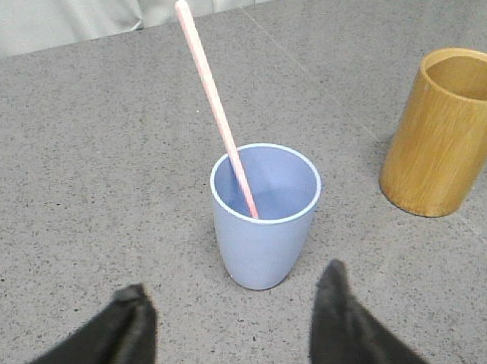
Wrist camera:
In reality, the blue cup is 7 cm wide.
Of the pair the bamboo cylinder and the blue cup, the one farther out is the bamboo cylinder.
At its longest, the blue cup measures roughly 12 cm.
